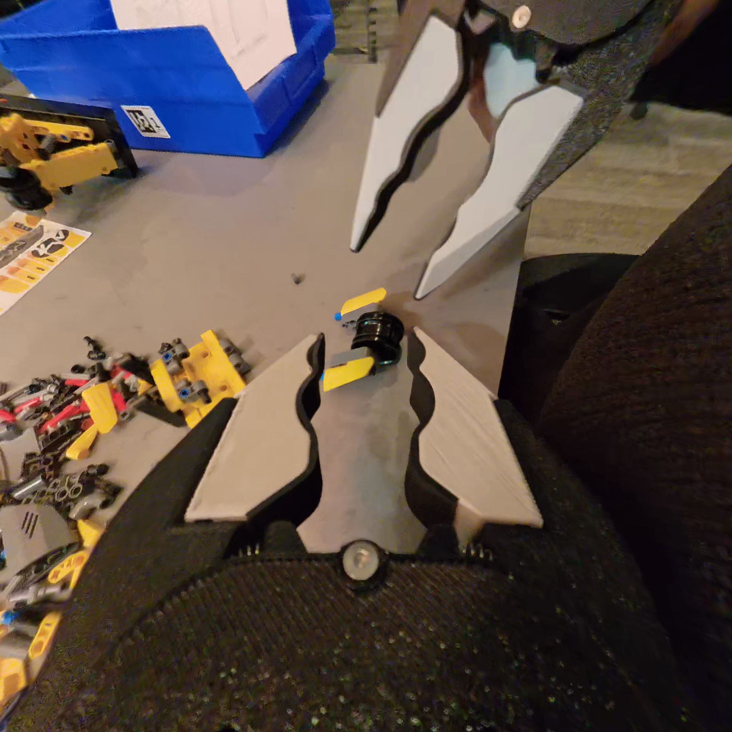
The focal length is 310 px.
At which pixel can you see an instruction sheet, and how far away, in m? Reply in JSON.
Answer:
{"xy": [27, 253], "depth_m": 0.295}

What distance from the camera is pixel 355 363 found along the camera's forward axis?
0.570 feet

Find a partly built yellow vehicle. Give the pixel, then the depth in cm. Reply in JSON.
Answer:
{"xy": [47, 154], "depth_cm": 27.8}

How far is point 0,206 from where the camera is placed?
34.4cm

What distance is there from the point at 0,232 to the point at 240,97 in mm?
289

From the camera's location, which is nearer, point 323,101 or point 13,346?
point 13,346

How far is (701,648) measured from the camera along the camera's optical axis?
83mm

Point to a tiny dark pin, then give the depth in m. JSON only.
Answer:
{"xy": [296, 278], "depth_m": 0.236}

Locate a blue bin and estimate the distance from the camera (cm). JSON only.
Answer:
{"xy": [158, 79], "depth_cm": 28.2}

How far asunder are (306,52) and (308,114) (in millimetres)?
51

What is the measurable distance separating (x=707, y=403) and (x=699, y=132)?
7.061 ft

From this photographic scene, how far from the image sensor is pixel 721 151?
129.3 cm

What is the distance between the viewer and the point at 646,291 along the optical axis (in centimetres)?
11.8

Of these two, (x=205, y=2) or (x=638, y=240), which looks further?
(x=638, y=240)

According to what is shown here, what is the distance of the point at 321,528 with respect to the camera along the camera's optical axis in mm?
159

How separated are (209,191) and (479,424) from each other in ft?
1.163

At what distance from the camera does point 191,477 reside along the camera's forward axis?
0.070m

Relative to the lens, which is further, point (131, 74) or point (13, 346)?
point (131, 74)

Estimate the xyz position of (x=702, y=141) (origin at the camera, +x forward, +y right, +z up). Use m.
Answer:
(1.332, 1.458, 0.973)

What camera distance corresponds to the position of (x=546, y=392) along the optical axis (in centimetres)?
17.9

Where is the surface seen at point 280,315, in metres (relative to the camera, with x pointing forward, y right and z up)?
(0.228, -0.064, 0.037)
